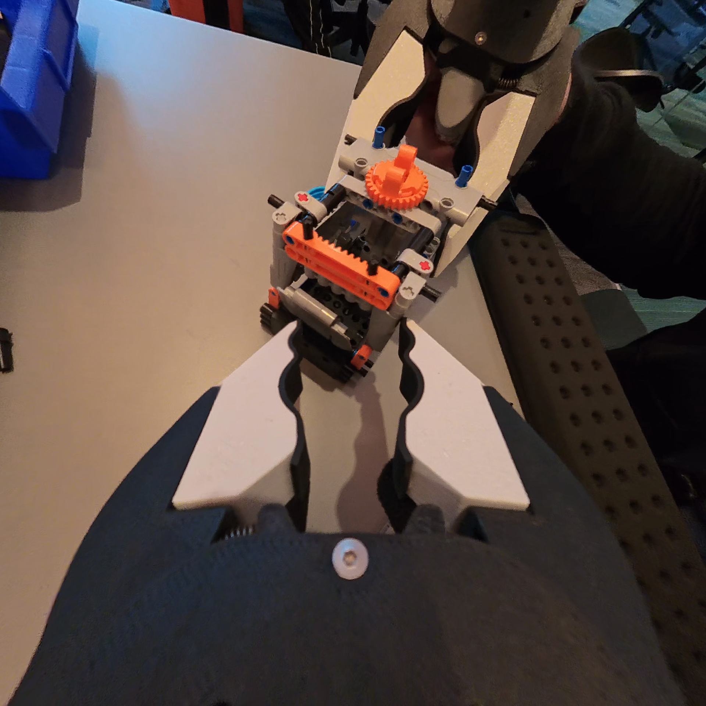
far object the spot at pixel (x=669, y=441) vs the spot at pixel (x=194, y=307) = The spot at pixel (x=669, y=441)
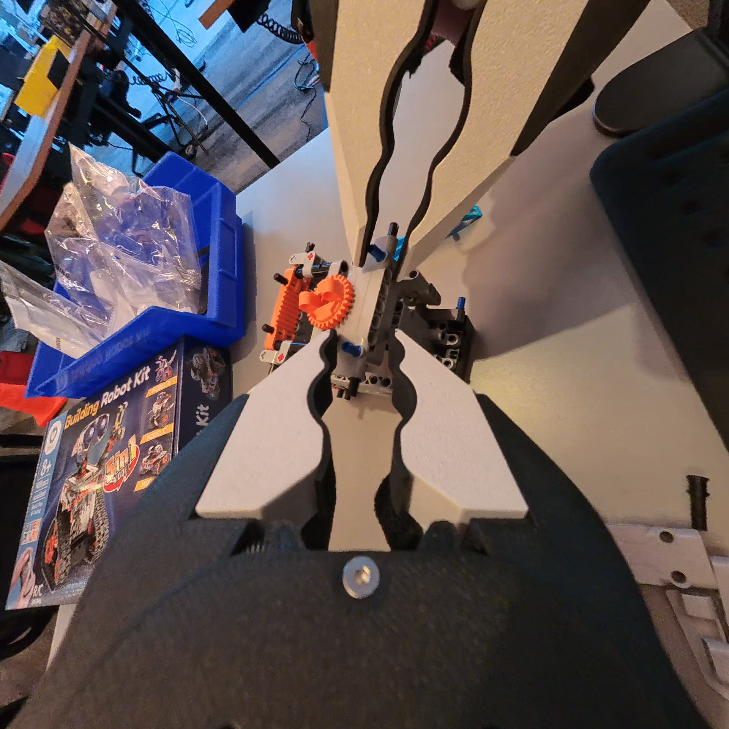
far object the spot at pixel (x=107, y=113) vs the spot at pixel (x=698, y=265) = The spot at pixel (x=107, y=113)
